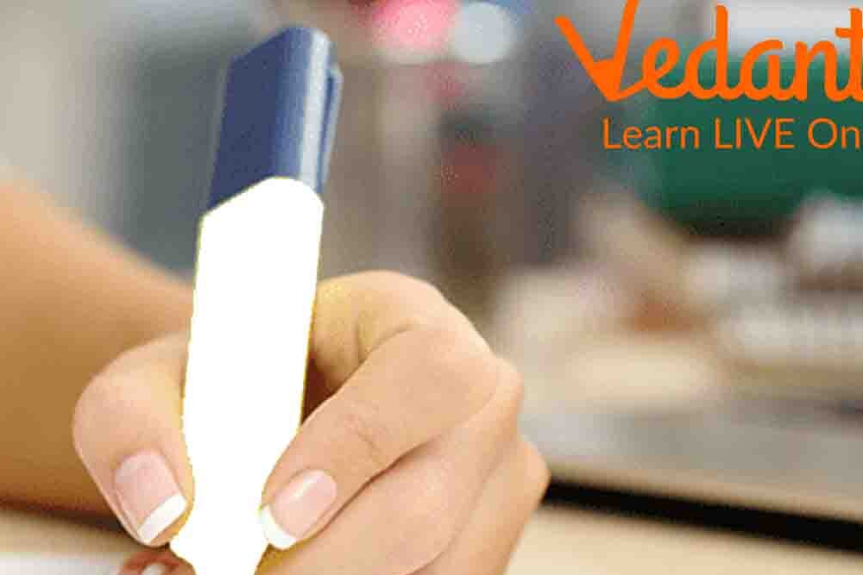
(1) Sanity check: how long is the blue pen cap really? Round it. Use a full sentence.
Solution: Judging from the image, the blue pen cap is about 2 inches long.
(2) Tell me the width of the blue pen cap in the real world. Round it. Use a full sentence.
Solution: A grasp on the blue pen cap requires a jaw opening of about 1 inch.
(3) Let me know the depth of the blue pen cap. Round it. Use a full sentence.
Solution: From where the picture was taken, the blue pen cap is about 24 inches away.
